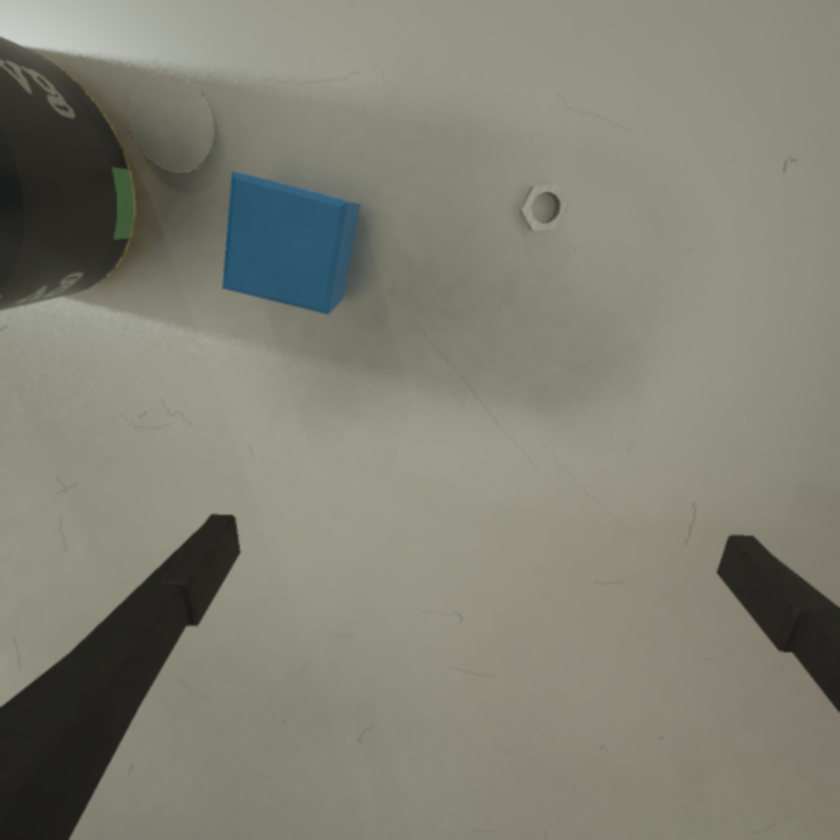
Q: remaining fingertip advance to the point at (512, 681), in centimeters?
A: 4.3 cm
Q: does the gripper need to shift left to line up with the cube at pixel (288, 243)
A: yes
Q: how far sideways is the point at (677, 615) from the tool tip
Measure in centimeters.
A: 7.5 cm right
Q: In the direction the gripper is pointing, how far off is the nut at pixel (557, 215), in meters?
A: 0.037 m
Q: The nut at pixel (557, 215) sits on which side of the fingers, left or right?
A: right
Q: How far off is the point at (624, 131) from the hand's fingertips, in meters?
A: 0.099 m
